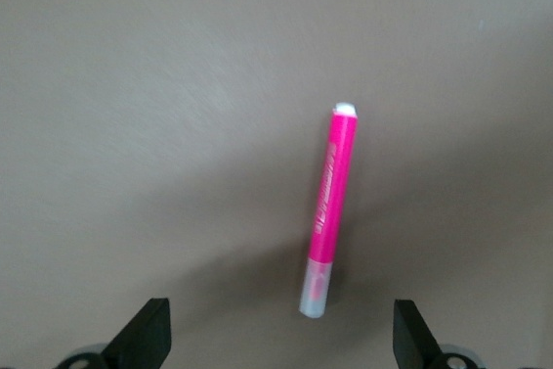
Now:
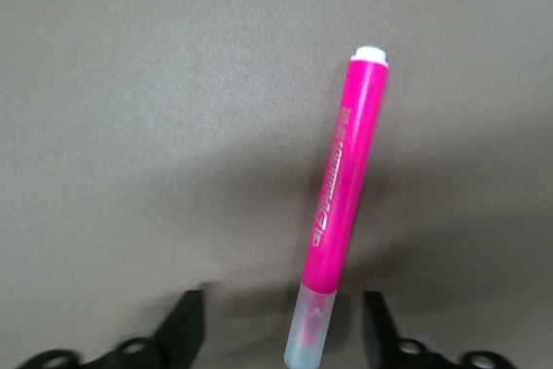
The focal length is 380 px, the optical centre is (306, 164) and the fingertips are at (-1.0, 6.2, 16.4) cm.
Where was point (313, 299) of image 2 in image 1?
[318, 268]
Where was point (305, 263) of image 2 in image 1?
[313, 243]
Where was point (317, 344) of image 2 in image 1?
[321, 297]
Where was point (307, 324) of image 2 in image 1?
[314, 284]
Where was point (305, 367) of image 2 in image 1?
[314, 313]
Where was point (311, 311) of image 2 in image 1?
[317, 276]
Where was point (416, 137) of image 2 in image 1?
[379, 163]
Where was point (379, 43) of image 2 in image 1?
[350, 100]
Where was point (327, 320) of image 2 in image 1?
[328, 281]
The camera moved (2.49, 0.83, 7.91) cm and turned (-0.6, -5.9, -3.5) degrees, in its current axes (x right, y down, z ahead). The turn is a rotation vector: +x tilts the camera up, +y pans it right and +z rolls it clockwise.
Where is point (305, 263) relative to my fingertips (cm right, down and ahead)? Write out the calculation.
Same point in image 1: (313, 243)
Lens distortion: small
Without the rotation = (313, 243) rotated by (0.6, 5.9, 3.5) degrees = (348, 241)
Parallax in x = 348 − 305 = 43 px
Pixels from centre = 348 − 306 = 42 px
Depth = (focal length × move right − pixels from centre × move ahead) / parallax = (380 × 2.49 − 42 × 7.91) / 43 = (946.2 − 332.22) / 43 = 613.98 / 43 = 14.3 cm
Right of the camera = (x − centre x) × depth / focal length = (305 − 306) × 14.3 / 380 = 0.0 cm
Down from the camera = (y − centre y) × depth / focal length = (263 − 164) × 14.3 / 380 = 3.7 cm
From the fingertips = (right, down, depth) − fingertips = (0.0, 3.7, 14.3) − (-1.0, 6.2, 16.4) = (1.0, -2.5, -2.1) cm
Between the fingers? no
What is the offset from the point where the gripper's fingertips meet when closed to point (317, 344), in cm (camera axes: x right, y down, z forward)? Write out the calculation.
Same point in image 1: (321, 297)
Lens distortion: small
Without the rotation = (321, 297) rotated by (0.6, 5.9, 3.5) degrees = (352, 296)
Parallax in y = 296 − 344 = -48 px
Pixels from centre = 296 − 164 = 132 px
Depth = (focal length × move down − pixels from centre × move ahead) / parallax = (380 × 0.83 − 132 × 7.91) / (-48) = (315.4 − 1044.12) / (-48) = -728.72 / (-48) = 15.2 cm
Right of the camera = (x − centre x) × depth / focal length = (317 − 306) × 15.2 / 380 = 0.4 cm
Down from the camera = (y − centre y) × depth / focal length = (344 − 164) × 15.2 / 380 = 7.2 cm
From the fingertips = (right, down, depth) − fingertips = (0.4, 7.2, 15.2) − (-1.0, 6.2, 16.4) = (1.4, 1.0, -1.2) cm
Between the fingers? yes
